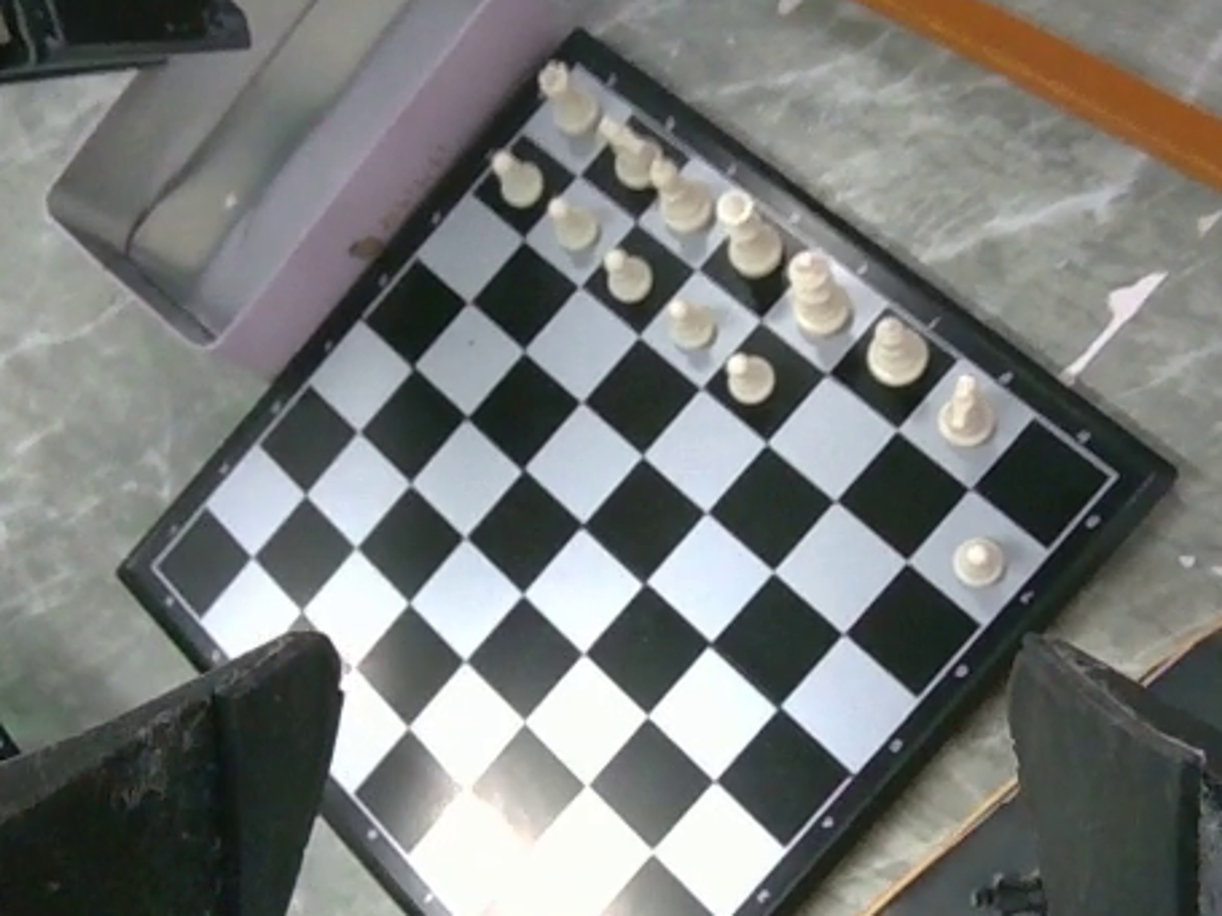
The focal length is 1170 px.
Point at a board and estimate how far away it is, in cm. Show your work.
Pixel: (621, 576)
Edge pixels: (356, 847), (879, 248)
Size in pixels = √((879 − 356)² + (847 − 248)²) = 795 px
Real size ≈ 28.0 cm
Distance = focal length × real size ÷ size in pixels = 1170 × 28.0 ÷ 795 = 41.2 cm
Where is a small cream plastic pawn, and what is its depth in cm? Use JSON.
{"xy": [968, 417], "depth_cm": 37.7}
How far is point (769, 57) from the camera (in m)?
0.448
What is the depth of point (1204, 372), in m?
0.388
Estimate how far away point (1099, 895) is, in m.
0.115
